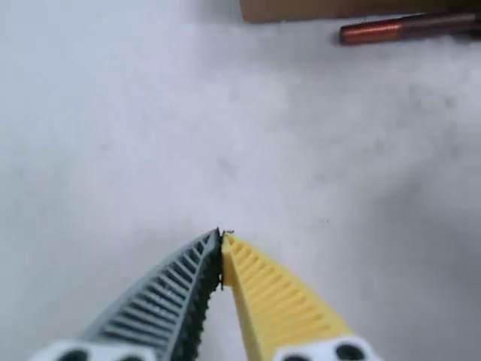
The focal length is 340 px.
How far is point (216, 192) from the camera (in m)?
0.213
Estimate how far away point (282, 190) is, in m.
0.207
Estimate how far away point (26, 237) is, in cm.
22.9
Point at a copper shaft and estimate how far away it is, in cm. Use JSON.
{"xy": [383, 31], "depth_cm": 21.0}
